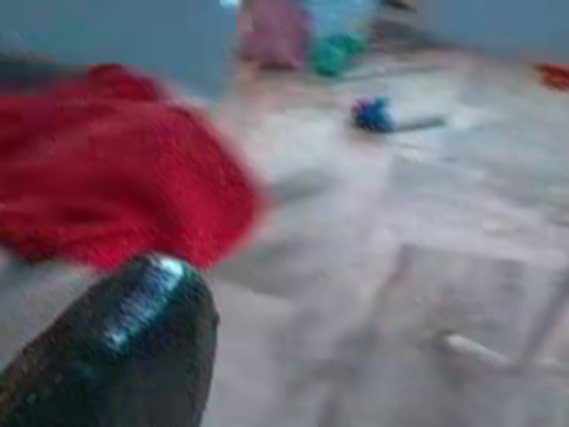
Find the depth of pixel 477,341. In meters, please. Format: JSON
{"value_m": 1.177}
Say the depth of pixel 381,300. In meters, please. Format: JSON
{"value_m": 1.253}
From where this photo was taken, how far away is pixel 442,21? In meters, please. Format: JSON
{"value_m": 0.298}
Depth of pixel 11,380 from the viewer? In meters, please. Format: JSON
{"value_m": 0.075}
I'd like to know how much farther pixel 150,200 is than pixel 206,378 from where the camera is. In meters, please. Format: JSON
{"value_m": 0.261}
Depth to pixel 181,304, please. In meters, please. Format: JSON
{"value_m": 0.092}
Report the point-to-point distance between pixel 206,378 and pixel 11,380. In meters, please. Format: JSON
{"value_m": 0.033}
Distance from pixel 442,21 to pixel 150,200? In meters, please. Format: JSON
{"value_m": 0.146}
